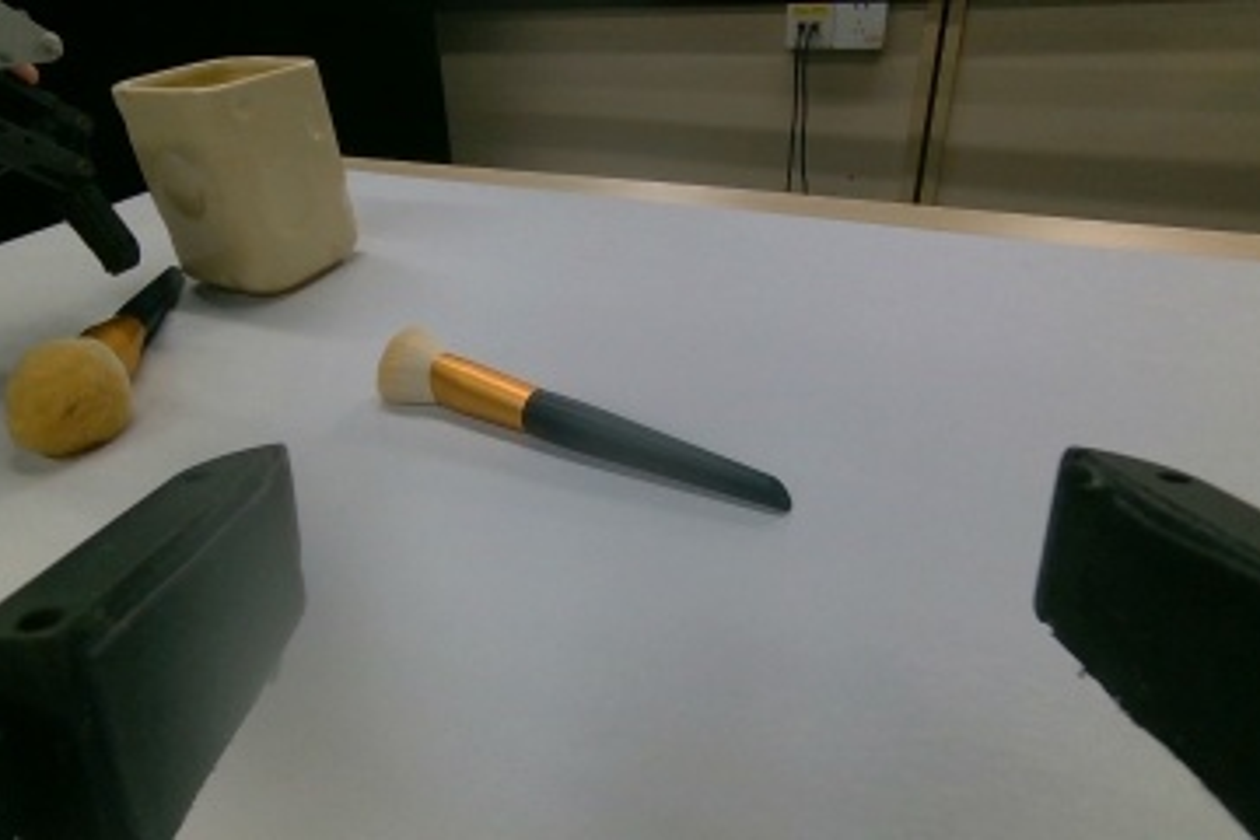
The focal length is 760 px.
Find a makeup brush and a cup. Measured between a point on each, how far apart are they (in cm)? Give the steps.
Makeup brush: at (71, 411), depth ≈ 28.7 cm
Cup: at (229, 127), depth ≈ 36.2 cm
Gap in the image plane ≈ 13.8 cm
Depth gap = 36.2 - 28.7 = 7.5 cm
Distance = √(gap in the image plane² + depth gap²) = √(13.8² + 7.5²) = 15.7 cm
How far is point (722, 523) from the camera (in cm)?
23.9
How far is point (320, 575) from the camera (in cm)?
23.3
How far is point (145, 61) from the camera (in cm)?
90.2
